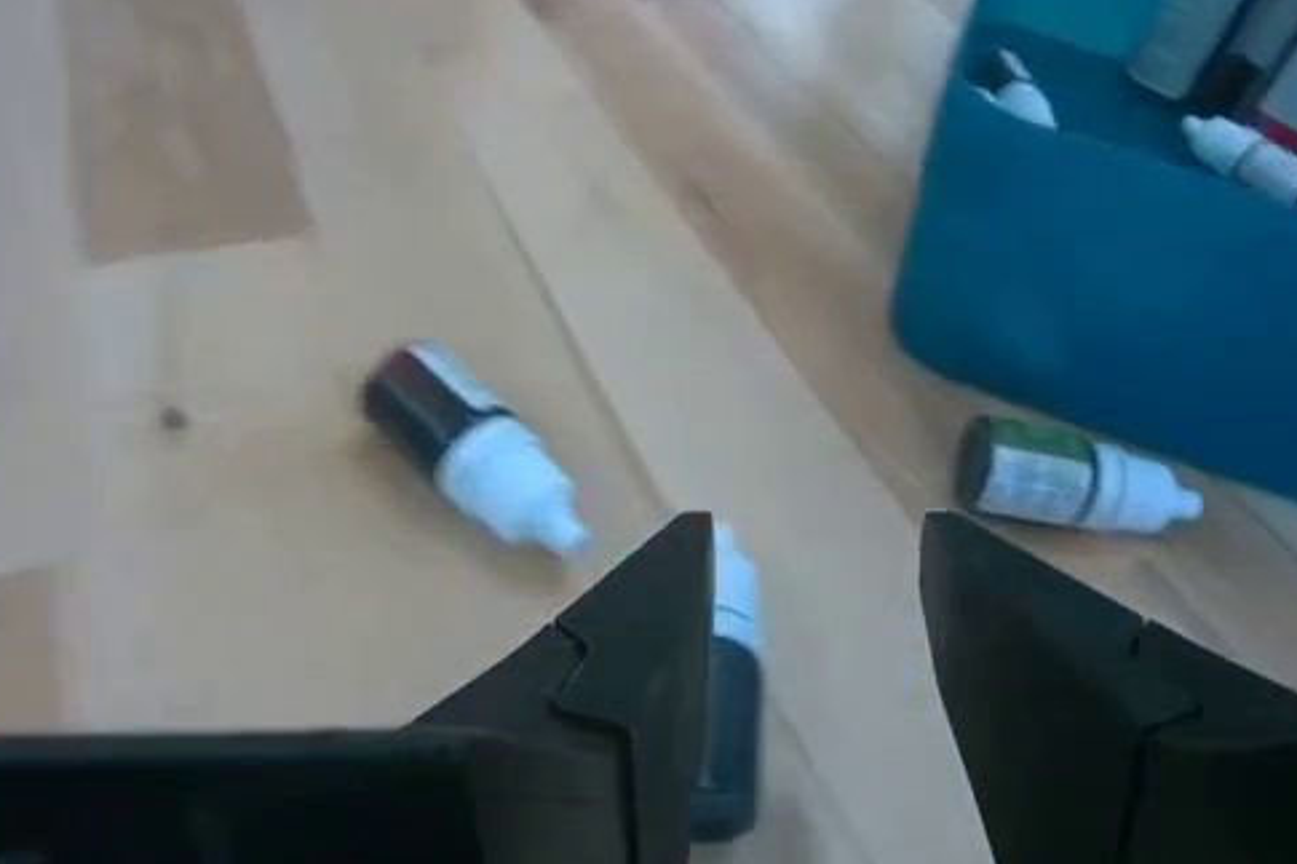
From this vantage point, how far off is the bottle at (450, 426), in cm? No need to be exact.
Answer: 15 centimeters
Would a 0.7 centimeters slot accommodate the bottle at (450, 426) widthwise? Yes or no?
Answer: no
